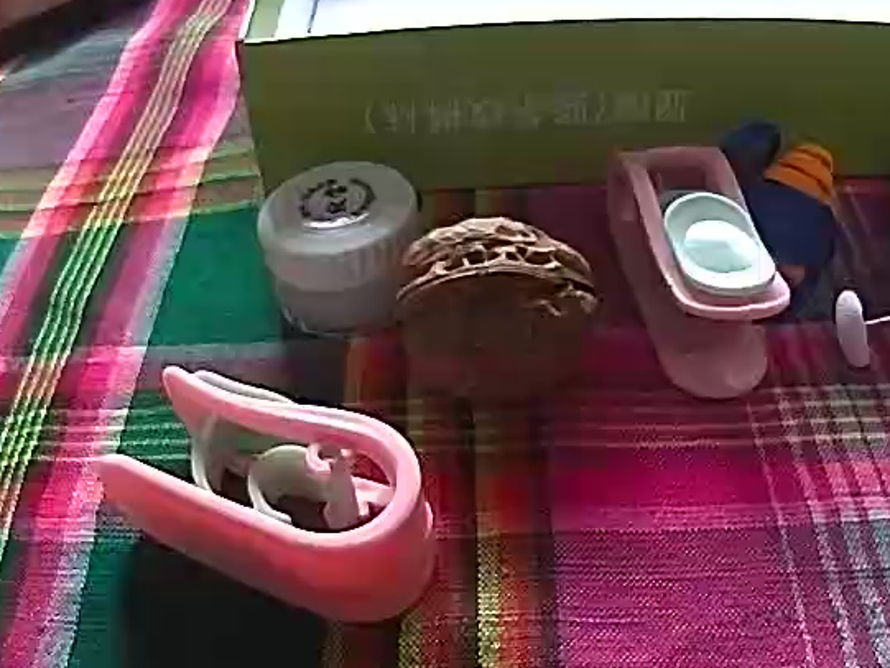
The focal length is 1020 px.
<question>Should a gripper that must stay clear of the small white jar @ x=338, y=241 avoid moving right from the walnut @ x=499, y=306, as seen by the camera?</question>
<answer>no</answer>
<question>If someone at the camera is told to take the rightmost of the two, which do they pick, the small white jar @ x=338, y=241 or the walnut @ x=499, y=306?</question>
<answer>the walnut</answer>
